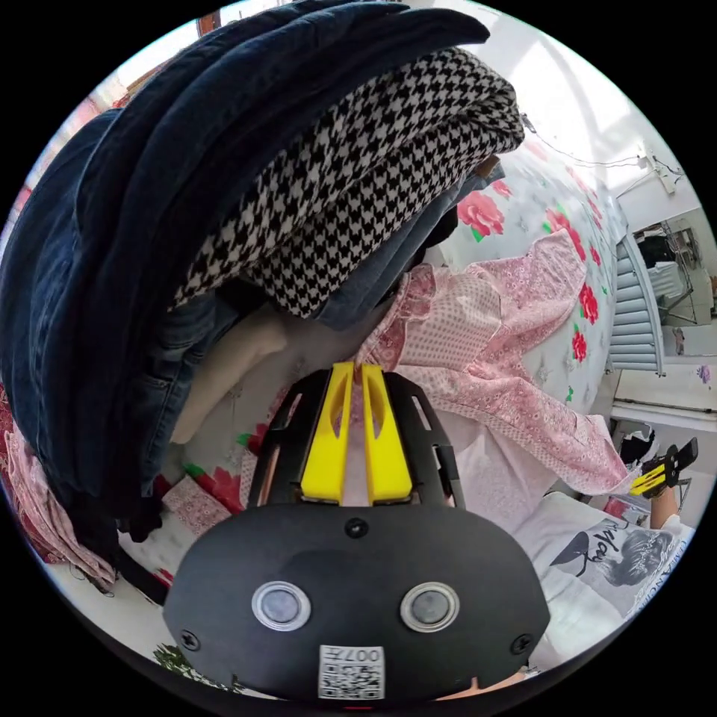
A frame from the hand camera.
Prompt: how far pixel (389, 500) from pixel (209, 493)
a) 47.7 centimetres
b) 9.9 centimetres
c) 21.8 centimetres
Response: a) 47.7 centimetres

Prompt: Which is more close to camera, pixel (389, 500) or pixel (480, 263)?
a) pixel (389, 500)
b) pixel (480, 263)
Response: a) pixel (389, 500)

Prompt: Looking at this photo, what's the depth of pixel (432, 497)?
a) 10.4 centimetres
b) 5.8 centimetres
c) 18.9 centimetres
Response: b) 5.8 centimetres

